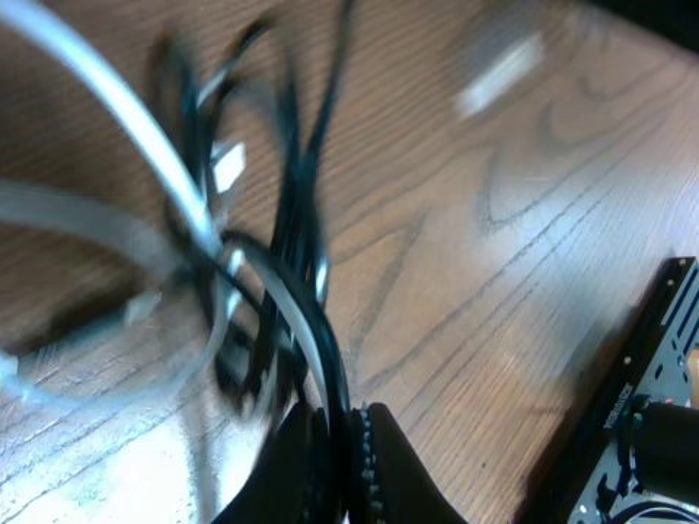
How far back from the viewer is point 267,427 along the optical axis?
0.207 metres

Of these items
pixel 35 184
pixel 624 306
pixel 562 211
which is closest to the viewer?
pixel 35 184

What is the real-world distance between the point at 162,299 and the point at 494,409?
21.6 centimetres

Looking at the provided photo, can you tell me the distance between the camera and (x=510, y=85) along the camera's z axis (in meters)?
0.325

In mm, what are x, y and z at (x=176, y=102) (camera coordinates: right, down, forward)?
(-70, -64, 189)

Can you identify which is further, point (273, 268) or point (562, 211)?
point (562, 211)

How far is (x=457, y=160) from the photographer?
290 millimetres

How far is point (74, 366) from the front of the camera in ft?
0.539

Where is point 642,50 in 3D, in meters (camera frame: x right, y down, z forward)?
(0.283, -0.204, 0.456)

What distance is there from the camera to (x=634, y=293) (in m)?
0.417

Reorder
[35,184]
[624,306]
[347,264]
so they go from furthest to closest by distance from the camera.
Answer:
1. [624,306]
2. [347,264]
3. [35,184]

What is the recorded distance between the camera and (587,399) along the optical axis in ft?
1.192

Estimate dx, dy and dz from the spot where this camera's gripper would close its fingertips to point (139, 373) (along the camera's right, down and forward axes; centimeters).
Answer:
(-7.7, 0.8, 8.1)

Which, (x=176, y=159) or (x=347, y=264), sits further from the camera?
(x=347, y=264)

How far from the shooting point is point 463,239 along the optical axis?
0.948ft

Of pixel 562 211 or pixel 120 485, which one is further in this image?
pixel 562 211

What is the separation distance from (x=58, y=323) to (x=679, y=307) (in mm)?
467

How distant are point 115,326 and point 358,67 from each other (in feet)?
0.565

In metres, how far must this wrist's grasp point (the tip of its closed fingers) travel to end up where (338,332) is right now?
0.136

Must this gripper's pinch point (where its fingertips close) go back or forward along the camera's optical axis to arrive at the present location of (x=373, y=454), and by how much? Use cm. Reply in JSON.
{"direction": "back", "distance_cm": 2.3}

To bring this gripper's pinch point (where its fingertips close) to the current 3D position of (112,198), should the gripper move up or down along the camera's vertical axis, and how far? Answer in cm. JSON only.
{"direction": "up", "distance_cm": 5.7}

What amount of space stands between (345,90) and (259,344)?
0.134 metres

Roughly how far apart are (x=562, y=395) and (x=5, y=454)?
0.332 m

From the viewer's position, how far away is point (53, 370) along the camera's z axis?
0.526ft

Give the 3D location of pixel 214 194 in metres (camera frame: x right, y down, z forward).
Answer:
(-0.056, -0.028, 0.197)

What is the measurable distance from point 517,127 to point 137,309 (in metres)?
0.271

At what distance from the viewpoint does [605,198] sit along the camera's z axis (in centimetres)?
39.6
